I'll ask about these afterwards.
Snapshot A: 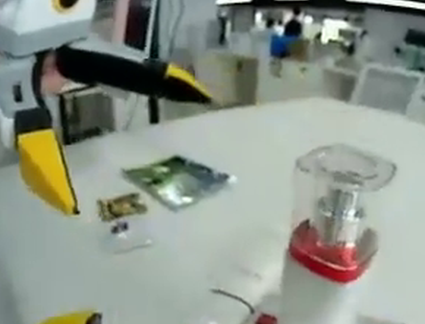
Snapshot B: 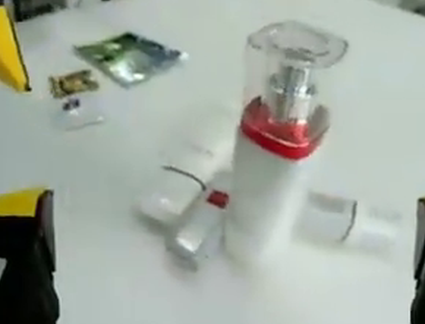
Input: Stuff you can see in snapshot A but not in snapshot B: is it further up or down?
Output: Up.
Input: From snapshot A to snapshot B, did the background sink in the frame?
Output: No.
